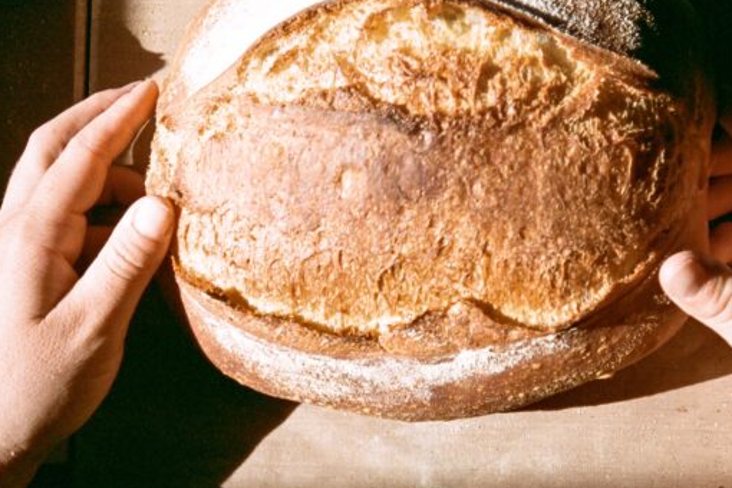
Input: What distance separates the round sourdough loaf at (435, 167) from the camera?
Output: 39.1 centimetres
